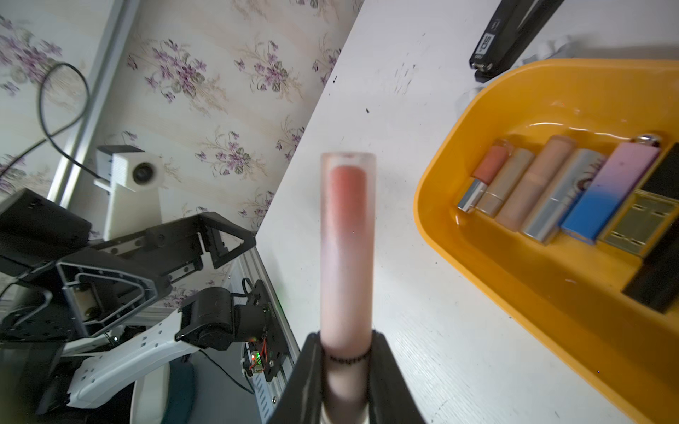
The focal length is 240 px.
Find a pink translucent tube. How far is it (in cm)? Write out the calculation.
Location: (343, 357)
Edge pixels: (320, 288), (372, 288)
Size in pixels = 372 - 320 = 52 px
Real size ≈ 1.8 cm
Depth = focal length * real size / size in pixels = 240 * 1.8 / 52 = 8.3 cm
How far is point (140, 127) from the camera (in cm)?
52.3
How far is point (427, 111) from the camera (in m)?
0.340
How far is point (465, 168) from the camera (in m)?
0.248
